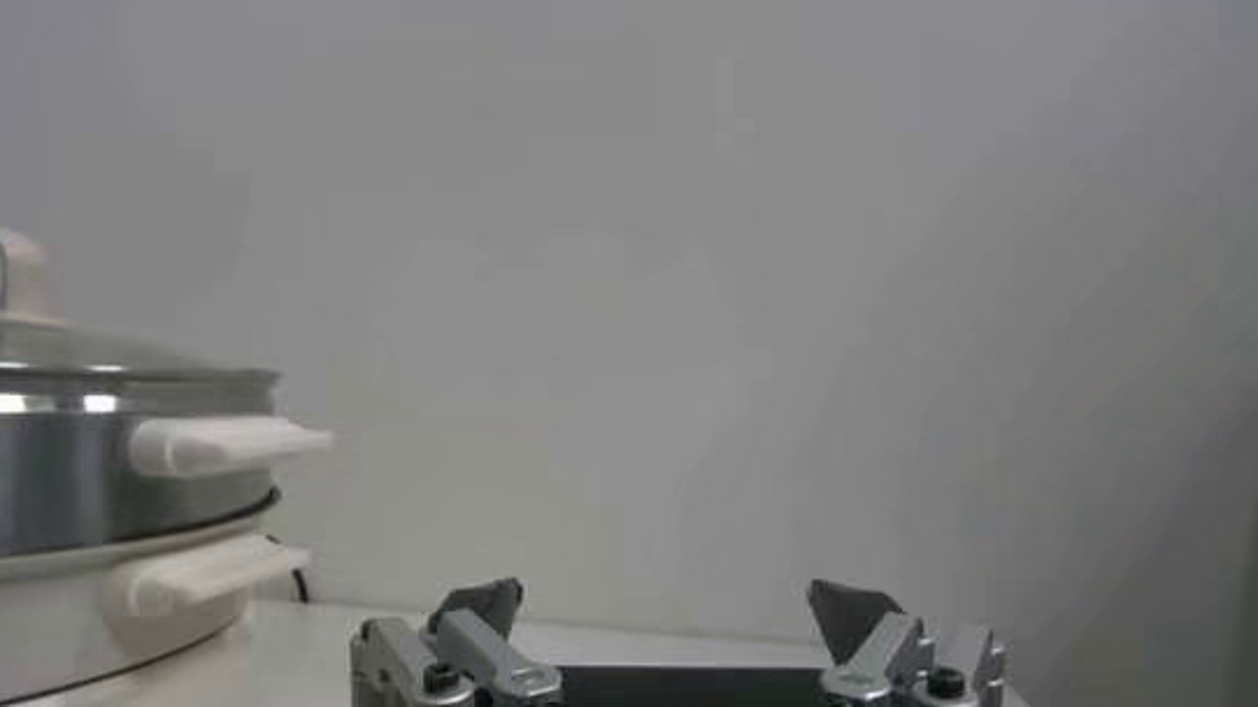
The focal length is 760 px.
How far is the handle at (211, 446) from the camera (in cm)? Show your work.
Physical span: about 9.1 cm
Edge pixels: (128, 450), (330, 441)
Apparent span = sqrt((330 - 128)^2 + (450 - 441)^2) = 202 px
Distance = focal length * physical span / apparent span = 760 * 9.1 / 202 = 34.2 cm
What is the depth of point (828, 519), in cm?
68.3
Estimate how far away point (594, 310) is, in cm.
68.4
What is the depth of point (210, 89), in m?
0.70
